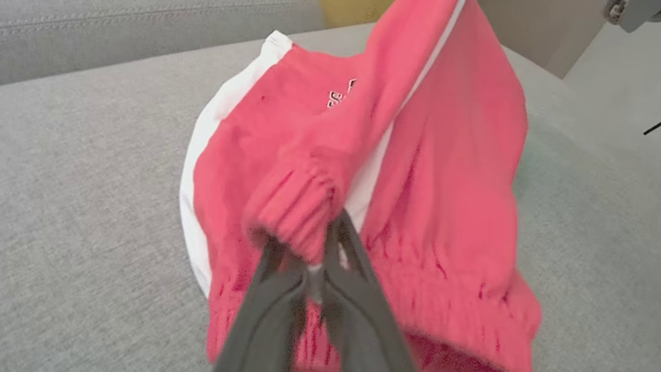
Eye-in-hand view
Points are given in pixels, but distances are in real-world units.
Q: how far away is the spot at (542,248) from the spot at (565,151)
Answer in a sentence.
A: The spot at (565,151) and the spot at (542,248) sit about 14.2 cm from each other.
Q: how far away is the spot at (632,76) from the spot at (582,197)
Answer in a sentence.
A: The spot at (582,197) and the spot at (632,76) sit about 77.6 cm from each other.
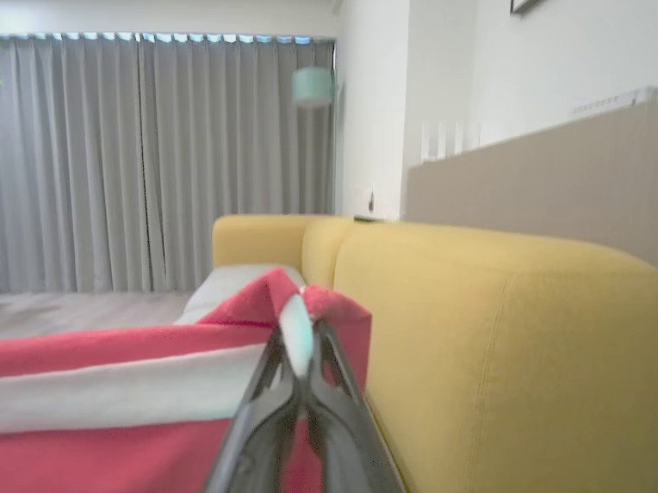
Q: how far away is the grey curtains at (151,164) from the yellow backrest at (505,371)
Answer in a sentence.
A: The yellow backrest at (505,371) and the grey curtains at (151,164) sit about 341.5 cm from each other.
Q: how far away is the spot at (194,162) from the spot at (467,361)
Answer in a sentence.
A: The spot at (467,361) and the spot at (194,162) sit about 327.2 cm from each other.
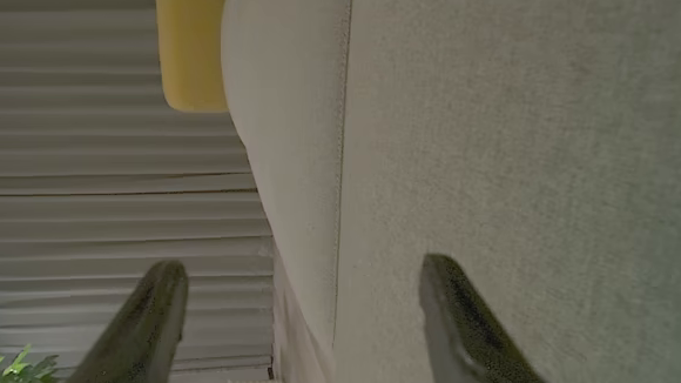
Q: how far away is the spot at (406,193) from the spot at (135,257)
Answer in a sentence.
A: The spot at (135,257) and the spot at (406,193) sit about 375.7 cm from each other.
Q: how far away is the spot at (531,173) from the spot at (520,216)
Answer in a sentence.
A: The spot at (520,216) and the spot at (531,173) sit about 1.4 cm from each other.
